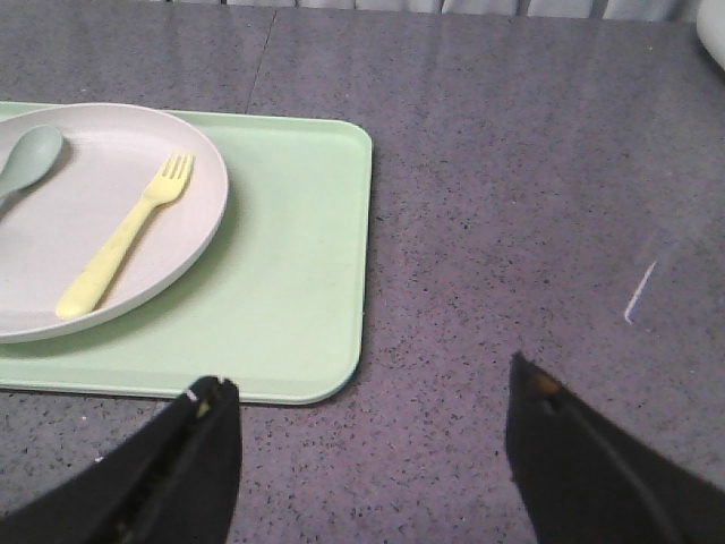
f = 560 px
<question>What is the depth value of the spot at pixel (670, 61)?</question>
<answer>roughly 58.6 cm</answer>
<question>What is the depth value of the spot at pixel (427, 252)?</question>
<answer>roughly 39.4 cm</answer>
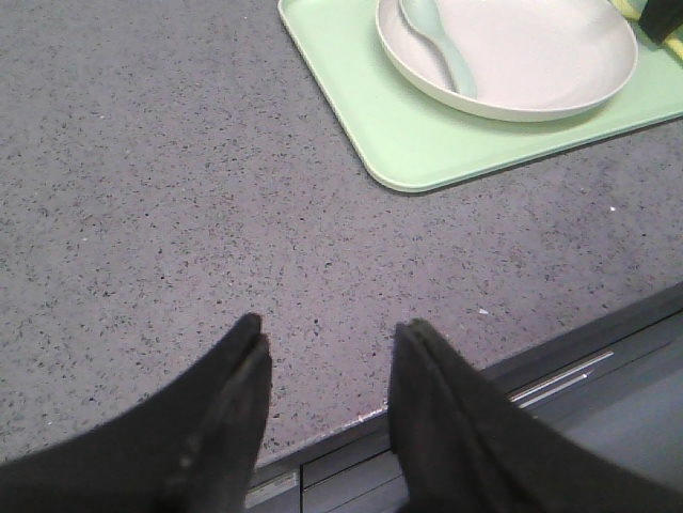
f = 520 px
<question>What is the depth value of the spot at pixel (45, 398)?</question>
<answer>roughly 28.1 cm</answer>
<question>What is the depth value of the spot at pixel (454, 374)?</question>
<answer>roughly 9.2 cm</answer>
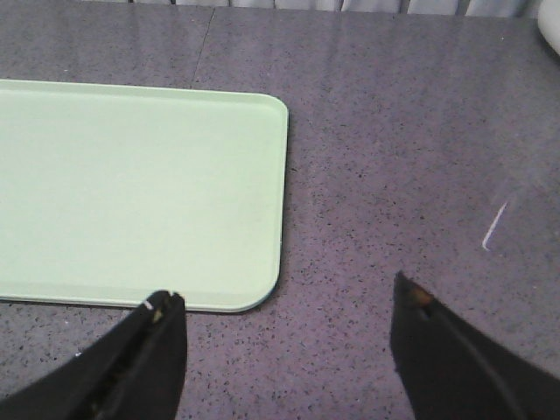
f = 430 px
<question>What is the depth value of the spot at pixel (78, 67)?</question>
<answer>roughly 52.8 cm</answer>
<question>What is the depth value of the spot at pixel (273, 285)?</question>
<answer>roughly 31.5 cm</answer>
